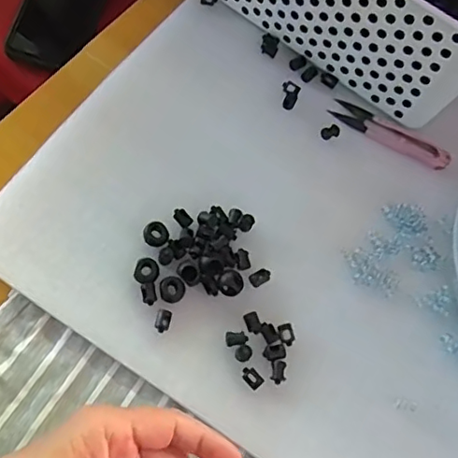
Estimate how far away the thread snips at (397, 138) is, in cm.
45.7
